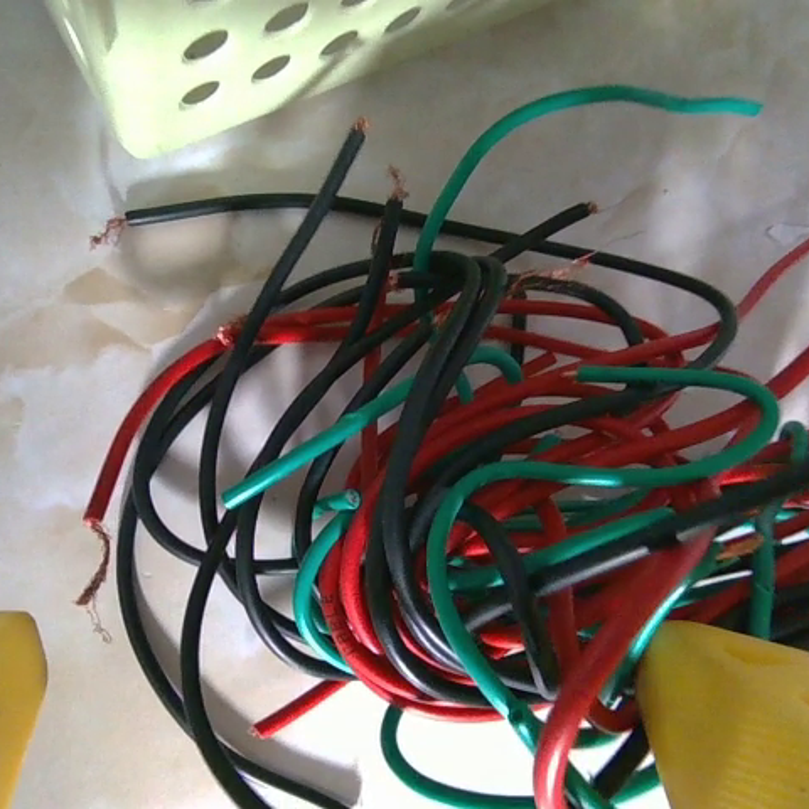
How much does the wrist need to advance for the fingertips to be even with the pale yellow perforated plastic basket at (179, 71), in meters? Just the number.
0.053
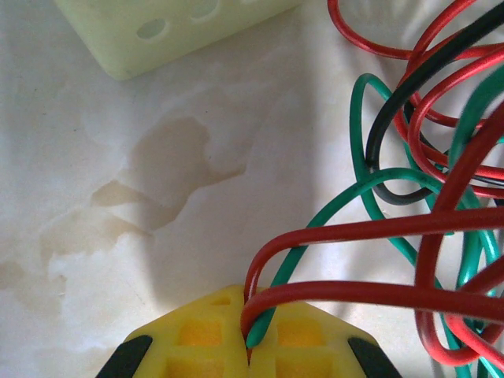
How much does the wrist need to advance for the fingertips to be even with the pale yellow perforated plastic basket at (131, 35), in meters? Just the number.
0.013
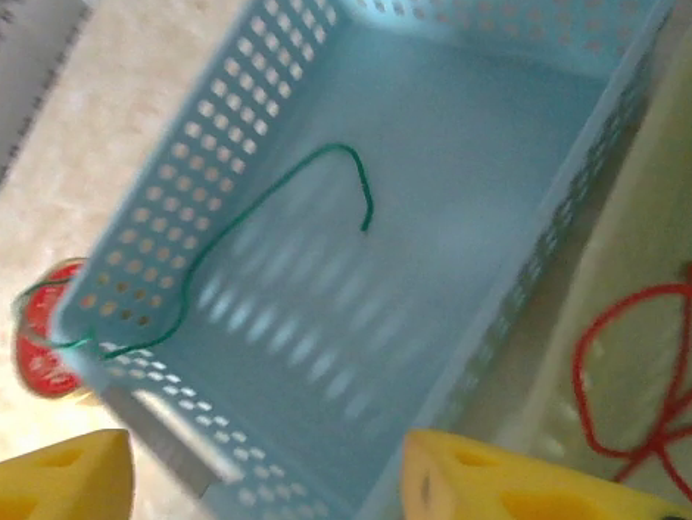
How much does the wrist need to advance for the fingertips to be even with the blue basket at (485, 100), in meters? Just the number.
0.265
